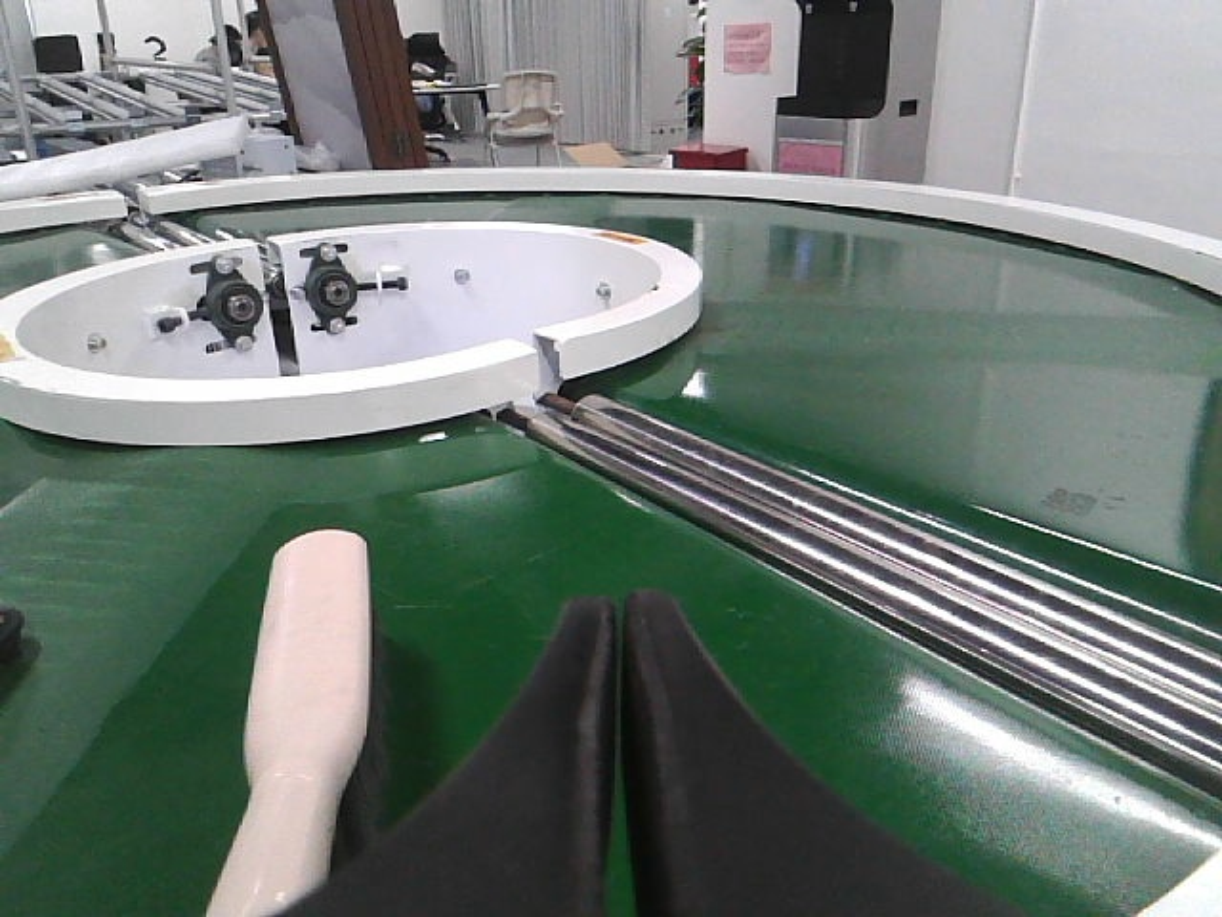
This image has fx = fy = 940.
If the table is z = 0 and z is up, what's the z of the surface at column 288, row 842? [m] 0.068 metres
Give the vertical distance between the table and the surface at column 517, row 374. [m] 0.026 metres
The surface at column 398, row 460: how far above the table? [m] 0.000 metres
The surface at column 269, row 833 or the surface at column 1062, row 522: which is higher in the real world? the surface at column 269, row 833
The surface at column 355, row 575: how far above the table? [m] 0.055 metres
